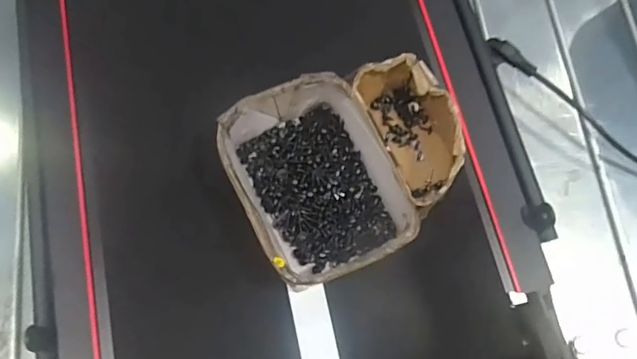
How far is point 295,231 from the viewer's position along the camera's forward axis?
0.471m

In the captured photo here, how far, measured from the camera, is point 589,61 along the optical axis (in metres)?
0.626

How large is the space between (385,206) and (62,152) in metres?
0.349

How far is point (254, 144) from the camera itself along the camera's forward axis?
0.502 m

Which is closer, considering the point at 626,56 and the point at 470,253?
the point at 470,253

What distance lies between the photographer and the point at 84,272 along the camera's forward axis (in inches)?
18.51

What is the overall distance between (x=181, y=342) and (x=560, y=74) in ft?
1.855

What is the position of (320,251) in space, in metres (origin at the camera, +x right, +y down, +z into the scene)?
(0.002, 0.072, 0.469)

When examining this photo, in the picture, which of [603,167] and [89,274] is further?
[603,167]

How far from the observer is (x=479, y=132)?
1.692 feet

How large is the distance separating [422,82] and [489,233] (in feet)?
0.554

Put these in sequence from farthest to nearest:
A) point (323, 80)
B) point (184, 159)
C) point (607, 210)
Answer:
point (607, 210) > point (184, 159) > point (323, 80)

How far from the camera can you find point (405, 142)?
49.9 centimetres

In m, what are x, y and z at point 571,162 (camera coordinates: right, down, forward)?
(0.318, -0.021, 0.591)

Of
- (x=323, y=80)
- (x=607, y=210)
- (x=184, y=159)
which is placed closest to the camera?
(x=323, y=80)

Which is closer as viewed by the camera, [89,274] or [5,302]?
[89,274]

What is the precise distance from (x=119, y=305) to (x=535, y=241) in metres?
0.427

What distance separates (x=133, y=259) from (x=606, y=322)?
1.755 ft

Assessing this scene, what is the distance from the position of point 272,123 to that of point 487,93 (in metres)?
0.245

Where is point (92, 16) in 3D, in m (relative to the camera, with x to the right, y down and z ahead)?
(-0.273, -0.197, 0.568)

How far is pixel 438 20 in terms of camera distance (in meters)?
0.556

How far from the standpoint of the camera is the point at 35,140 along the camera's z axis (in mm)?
525

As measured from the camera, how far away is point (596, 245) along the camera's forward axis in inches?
22.36
